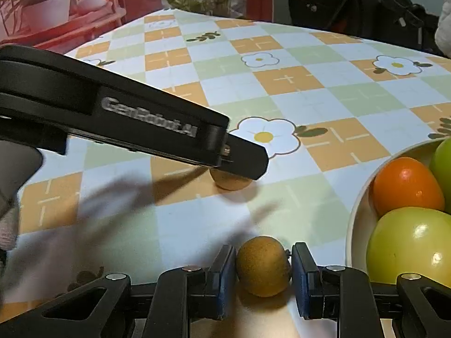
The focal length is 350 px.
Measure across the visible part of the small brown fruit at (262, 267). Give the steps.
Actual span ≈ 2.5 cm
Endpoints: (252, 237), (272, 296)
Span in pixels = √((272 − 252)² + (296 − 237)²) = 62 px
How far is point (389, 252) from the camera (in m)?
0.129
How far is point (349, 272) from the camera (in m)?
0.095
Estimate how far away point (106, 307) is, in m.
0.071
